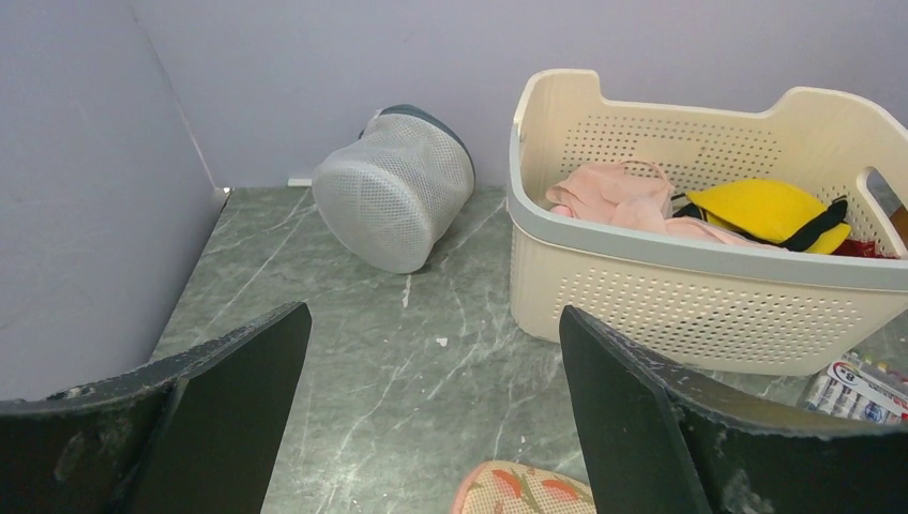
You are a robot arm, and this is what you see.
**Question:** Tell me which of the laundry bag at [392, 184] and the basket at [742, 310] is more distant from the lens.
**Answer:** laundry bag

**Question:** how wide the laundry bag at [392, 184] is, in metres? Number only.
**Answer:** 0.149

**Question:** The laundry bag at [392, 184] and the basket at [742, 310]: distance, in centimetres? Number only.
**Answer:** 34.5

